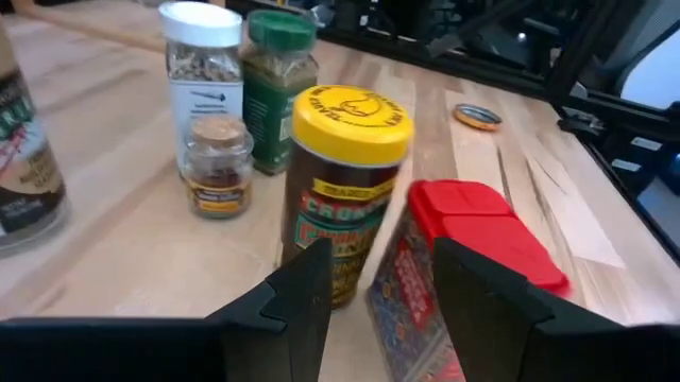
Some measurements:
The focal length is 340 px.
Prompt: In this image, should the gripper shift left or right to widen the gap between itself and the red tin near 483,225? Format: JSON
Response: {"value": "left"}

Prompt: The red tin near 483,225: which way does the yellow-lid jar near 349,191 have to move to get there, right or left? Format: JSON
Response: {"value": "right"}

